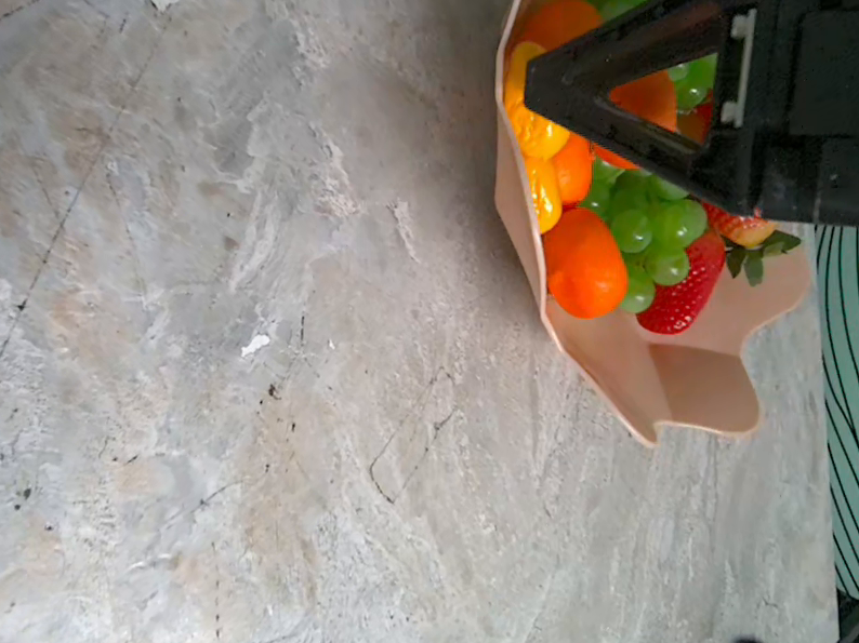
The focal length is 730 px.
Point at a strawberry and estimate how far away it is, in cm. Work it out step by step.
Location: (668, 313)
Edges: (655, 332), (723, 241)
Apparent span = sqrt((723 - 655)^2 + (332 - 241)^2) = 114 px
Physical span ≈ 5.2 cm
Depth = focal length * physical span / apparent span = 730 * 5.2 / 114 = 33.3 cm
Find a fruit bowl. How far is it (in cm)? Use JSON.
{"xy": [661, 376], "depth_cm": 31.6}
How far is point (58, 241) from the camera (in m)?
0.203
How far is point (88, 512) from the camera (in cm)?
20.5
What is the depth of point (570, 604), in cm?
35.1
